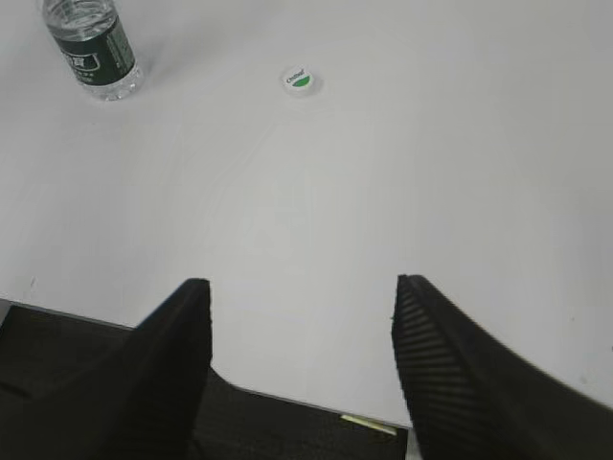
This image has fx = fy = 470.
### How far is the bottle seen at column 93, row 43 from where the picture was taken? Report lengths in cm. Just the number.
40.0

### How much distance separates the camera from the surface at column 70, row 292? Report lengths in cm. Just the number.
36.2

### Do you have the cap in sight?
Yes

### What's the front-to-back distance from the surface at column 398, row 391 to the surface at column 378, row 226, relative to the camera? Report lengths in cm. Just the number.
5.9

